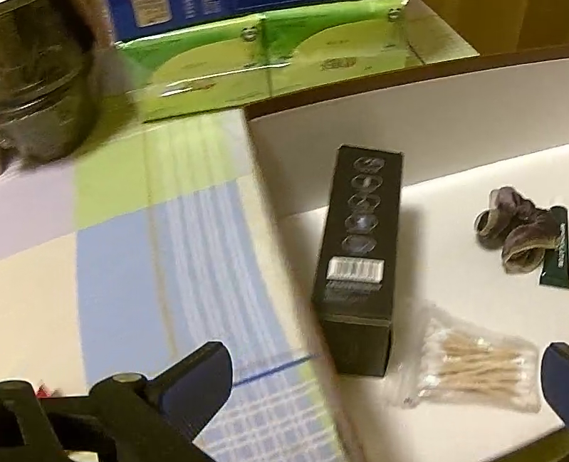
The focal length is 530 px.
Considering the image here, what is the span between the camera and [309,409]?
12.52 inches

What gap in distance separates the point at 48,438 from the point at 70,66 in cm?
40.7

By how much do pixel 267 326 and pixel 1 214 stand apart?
0.915 feet

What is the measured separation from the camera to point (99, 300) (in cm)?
38.1

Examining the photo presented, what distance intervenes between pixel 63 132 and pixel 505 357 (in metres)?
0.409

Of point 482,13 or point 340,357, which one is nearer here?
point 340,357

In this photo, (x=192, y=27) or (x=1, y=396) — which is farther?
(x=192, y=27)

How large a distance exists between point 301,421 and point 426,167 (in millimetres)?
215

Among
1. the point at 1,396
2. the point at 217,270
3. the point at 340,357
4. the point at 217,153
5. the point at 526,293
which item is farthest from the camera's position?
the point at 217,153

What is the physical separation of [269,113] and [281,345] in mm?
150

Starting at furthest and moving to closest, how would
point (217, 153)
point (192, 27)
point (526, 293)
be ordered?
point (217, 153) → point (192, 27) → point (526, 293)

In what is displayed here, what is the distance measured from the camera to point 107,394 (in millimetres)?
95

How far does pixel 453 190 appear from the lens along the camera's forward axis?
40.9 cm

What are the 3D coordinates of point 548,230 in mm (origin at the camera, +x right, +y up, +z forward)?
(181, 0, 336)

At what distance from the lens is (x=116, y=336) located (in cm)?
36.1

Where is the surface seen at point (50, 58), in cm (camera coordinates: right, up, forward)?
(-20.3, 14.1, 40.1)

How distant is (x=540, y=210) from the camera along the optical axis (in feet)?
1.165

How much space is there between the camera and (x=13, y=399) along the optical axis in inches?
3.43

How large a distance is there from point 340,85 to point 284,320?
159 mm

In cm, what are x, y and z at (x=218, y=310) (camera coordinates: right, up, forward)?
(-4.7, -5.5, 36.8)

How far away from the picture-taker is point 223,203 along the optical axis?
1.401 feet

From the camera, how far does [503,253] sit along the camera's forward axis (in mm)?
347
